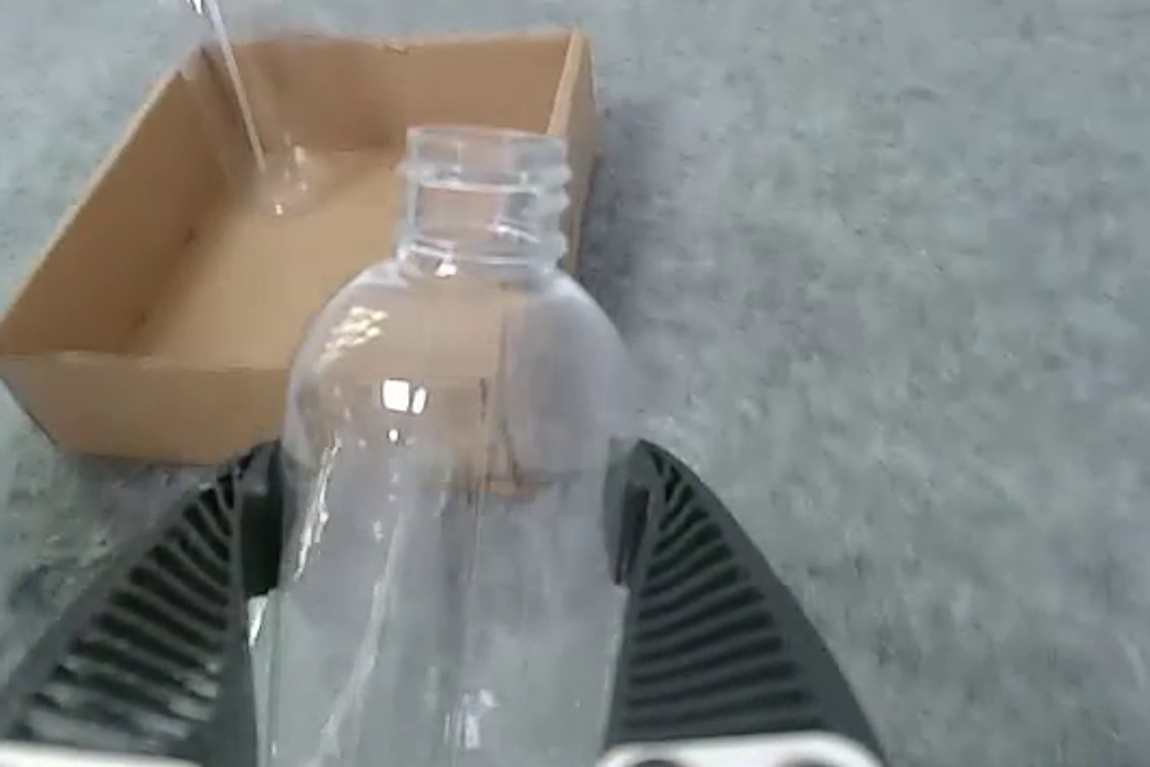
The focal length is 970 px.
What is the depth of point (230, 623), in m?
0.10
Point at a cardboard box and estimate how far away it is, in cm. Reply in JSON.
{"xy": [167, 338], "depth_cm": 33.7}
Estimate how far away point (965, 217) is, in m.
0.32
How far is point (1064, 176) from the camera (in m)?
0.33
